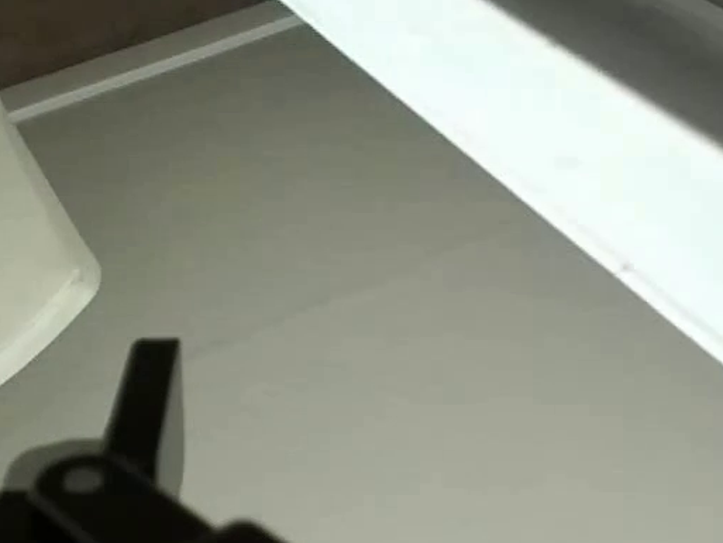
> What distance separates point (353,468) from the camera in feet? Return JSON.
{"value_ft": 3.2}
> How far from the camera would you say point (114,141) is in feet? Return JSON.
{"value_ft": 4.6}
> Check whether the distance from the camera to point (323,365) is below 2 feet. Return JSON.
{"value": false}
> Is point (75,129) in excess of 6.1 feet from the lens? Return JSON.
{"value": false}
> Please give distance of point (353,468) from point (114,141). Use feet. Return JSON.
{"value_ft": 2.1}
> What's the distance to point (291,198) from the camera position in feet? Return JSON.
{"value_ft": 4.2}
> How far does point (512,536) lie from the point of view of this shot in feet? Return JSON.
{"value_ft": 3.0}
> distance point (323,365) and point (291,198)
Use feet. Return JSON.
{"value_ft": 0.9}
